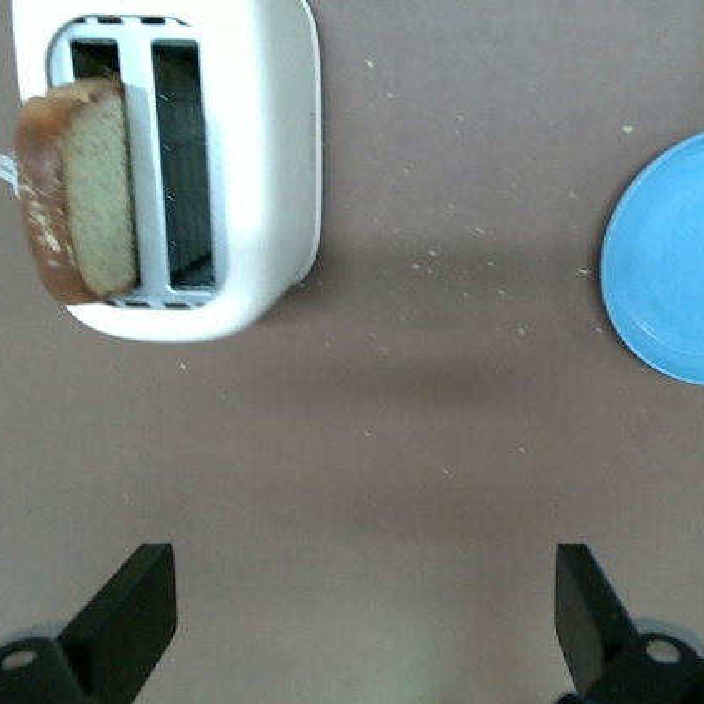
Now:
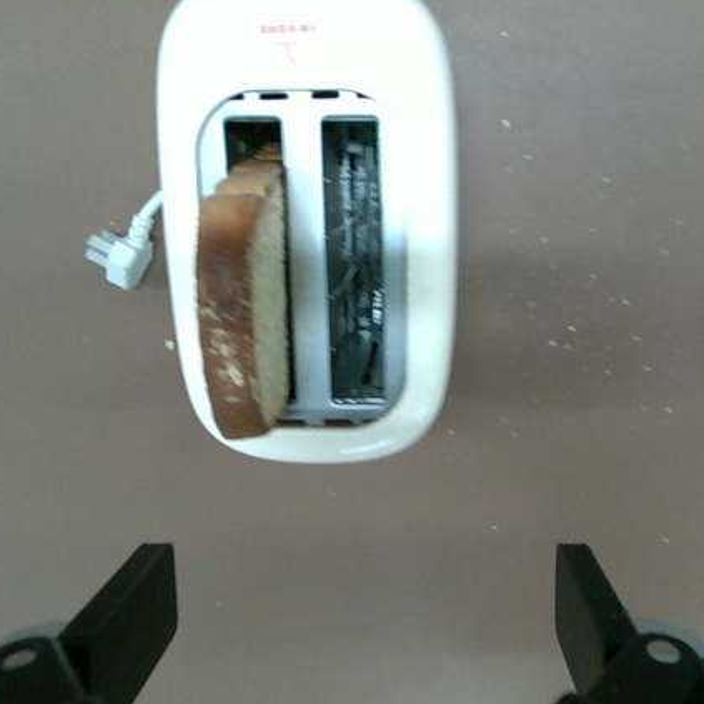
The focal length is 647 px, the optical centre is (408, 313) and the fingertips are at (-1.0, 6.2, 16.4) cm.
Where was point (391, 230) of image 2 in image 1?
[213, 140]
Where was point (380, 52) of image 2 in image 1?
out of view
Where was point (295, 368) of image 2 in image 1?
[139, 258]
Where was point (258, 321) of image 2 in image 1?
[79, 203]
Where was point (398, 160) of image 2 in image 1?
[216, 79]
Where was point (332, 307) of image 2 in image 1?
[173, 207]
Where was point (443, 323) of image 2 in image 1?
[267, 224]
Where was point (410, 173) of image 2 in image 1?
[227, 91]
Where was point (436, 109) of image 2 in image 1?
[246, 35]
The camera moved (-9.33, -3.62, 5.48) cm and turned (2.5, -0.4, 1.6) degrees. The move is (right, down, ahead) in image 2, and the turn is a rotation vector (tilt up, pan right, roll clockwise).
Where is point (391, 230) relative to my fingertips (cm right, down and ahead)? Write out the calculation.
In image 1: (213, 140)
Lens distortion: small
Without the rotation = (213, 140) rotated by (-2.5, 0.4, -1.6) degrees = (216, 176)
Parallax in x = 216 - 391 = -175 px
Pixels from centre = 216 - 408 = -192 px
Depth = (focal length × move right - pixels from centre × move ahead) / parallax = (647 × (-9.33) - (-192) × 5.48) / (-175) = (-6036.51 - (-1052.16)) / (-175) = -4984.35 / (-175) = 28.5 cm
Right of the camera = (x - centre x) × depth / focal length = (391 - 408) × 28.5 / 647 = -0.7 cm
Down from the camera = (y - centre y) × depth / focal length = (230 - 313) × 28.5 / 647 = -3.7 cm
From the fingertips = (right, down, depth) - fingertips = (-0.7, -3.7, 28.5) - (-1.0, 6.2, 16.4) = (0.3, -9.9, 12.1) cm
Between the fingers? no
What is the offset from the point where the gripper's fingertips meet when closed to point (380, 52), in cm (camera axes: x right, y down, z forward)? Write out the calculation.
In image 1: out of view, so can't triangulate
Depth ≈ 26.2 cm
Right of the camera = (x - centre x) × depth / focal length = (380 - 408) × 26.2 / 647 = -1.1 cm
Down from the camera = (y - centre y) × depth / focal length = (52 - 313) × 26.2 / 647 = -10.6 cm
From the fingertips = (right, down, depth) - fingertips = (-1.1, -10.6, 26.2) - (-1.0, 6.2, 16.4) = (-0.1, -16.8, 9.8) cm
Between the fingers? no
